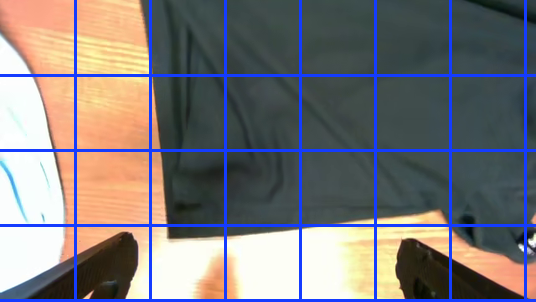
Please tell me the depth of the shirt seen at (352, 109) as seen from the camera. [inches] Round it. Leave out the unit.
14
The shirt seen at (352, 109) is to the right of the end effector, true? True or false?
true
